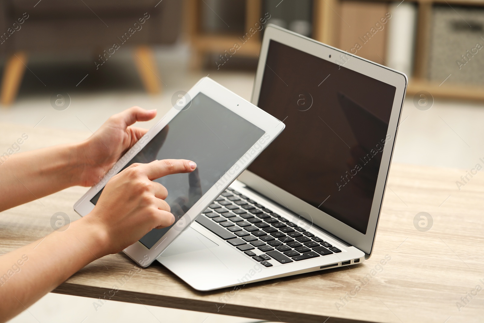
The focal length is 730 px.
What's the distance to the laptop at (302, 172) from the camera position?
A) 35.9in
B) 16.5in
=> A
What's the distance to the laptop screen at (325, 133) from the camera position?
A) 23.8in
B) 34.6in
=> B
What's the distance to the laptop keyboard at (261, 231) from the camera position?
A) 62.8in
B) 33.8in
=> B
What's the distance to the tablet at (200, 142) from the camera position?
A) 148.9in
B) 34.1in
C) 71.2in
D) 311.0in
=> B
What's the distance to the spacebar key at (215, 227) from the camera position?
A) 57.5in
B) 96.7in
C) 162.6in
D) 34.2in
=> D
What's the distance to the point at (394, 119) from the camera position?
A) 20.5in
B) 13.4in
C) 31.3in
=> C
